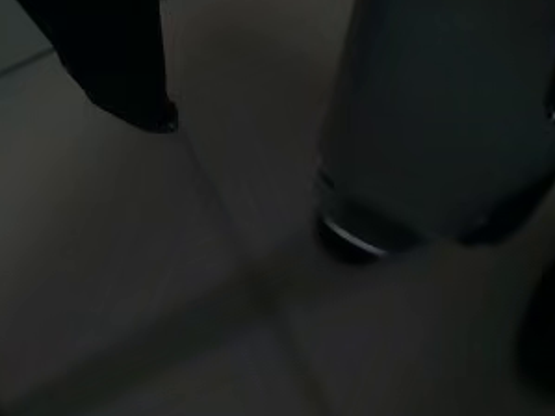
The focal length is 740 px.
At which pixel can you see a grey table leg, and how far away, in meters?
(453, 8), 0.126 meters

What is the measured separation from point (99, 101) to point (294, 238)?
1.538ft

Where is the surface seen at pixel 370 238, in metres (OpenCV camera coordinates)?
(0.047, 0.015, 0.372)

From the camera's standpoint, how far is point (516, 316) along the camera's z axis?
1.795ft

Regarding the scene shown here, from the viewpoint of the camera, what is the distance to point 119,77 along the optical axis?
9.7 cm

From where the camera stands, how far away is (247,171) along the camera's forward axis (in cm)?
57.6

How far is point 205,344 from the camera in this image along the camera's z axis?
0.557 metres

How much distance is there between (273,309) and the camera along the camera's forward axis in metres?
0.560

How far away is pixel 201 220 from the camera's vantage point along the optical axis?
572 mm

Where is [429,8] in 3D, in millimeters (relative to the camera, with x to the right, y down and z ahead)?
(27, -36, 129)

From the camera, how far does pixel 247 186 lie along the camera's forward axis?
57.4 cm

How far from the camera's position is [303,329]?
557 millimetres
